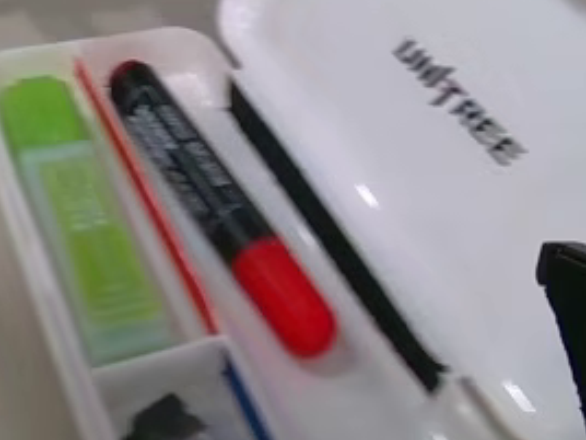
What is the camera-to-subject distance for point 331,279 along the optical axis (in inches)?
10.09

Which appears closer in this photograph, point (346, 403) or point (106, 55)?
point (346, 403)

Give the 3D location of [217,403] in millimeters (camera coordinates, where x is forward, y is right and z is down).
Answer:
(217, -19, 46)

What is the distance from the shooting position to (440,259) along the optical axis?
243mm

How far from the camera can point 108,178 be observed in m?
0.256

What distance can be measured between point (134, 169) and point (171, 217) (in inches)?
0.78

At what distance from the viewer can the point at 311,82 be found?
0.926 feet

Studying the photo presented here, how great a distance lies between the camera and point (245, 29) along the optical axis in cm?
30.3

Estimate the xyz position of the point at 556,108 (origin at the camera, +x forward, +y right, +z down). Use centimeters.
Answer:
(22.3, 6.5, -2.8)

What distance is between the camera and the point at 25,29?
33.3 cm

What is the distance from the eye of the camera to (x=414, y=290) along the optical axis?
0.793 feet

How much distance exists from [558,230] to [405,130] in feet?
0.181

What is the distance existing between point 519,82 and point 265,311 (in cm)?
8.9

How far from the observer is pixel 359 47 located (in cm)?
26.9

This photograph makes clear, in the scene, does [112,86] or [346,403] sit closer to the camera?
[346,403]

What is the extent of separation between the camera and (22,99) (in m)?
0.267

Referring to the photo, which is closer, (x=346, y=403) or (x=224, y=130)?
(x=346, y=403)

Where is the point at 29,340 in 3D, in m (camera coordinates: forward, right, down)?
(0.230, -0.072, 0.033)

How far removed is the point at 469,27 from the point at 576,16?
3.0cm

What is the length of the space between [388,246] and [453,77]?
0.164ft

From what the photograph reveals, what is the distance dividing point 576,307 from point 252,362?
0.463 feet
